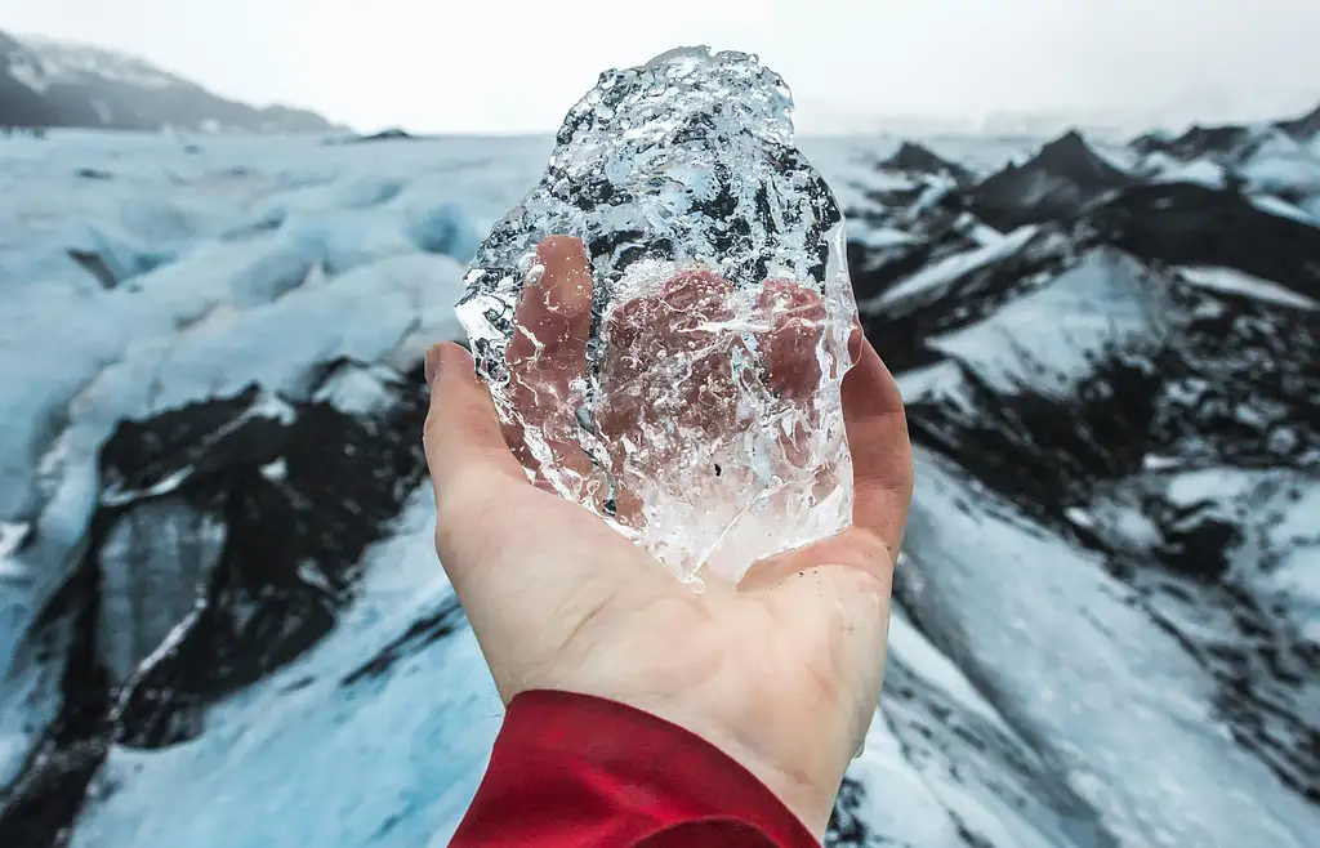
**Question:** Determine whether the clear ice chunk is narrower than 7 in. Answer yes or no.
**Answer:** yes

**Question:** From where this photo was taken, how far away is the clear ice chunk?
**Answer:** ~9.1 in

